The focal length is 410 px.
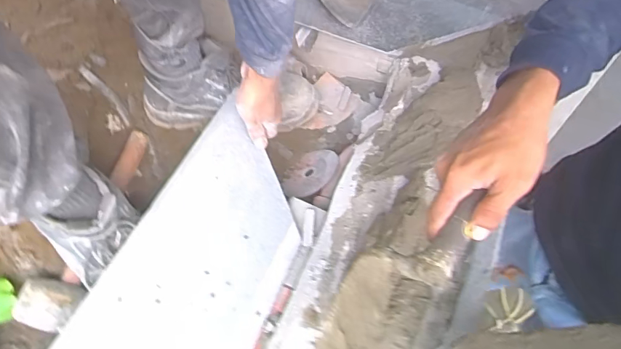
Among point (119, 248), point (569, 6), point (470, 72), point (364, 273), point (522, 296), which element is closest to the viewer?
point (364, 273)

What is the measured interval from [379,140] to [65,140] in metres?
0.387

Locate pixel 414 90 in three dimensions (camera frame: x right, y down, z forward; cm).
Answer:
(15.8, -12.7, 62.8)

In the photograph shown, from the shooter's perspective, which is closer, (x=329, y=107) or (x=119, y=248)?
(x=119, y=248)

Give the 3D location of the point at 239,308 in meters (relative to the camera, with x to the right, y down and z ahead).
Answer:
(-0.084, 0.159, 0.491)

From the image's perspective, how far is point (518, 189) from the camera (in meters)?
0.341

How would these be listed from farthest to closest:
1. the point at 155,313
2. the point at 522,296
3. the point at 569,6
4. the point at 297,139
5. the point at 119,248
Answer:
1. the point at 522,296
2. the point at 297,139
3. the point at 119,248
4. the point at 155,313
5. the point at 569,6

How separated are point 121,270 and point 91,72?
502 millimetres

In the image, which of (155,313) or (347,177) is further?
(347,177)

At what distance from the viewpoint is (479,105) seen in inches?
24.14

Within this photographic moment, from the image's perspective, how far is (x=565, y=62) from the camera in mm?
368

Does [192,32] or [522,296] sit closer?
[192,32]

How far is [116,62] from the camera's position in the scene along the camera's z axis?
82.6 centimetres

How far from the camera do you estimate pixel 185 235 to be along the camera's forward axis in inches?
21.21

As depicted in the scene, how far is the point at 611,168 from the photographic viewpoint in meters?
0.524

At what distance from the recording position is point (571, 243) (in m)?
0.588

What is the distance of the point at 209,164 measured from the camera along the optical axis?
1.949ft

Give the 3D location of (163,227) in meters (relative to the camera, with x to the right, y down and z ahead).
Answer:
(-0.193, 0.069, 0.544)

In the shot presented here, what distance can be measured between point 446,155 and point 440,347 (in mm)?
231

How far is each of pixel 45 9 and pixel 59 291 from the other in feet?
2.063

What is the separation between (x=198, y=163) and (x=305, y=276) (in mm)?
229

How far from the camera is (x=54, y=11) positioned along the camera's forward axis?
2.820 feet

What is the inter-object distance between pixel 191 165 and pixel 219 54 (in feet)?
0.599
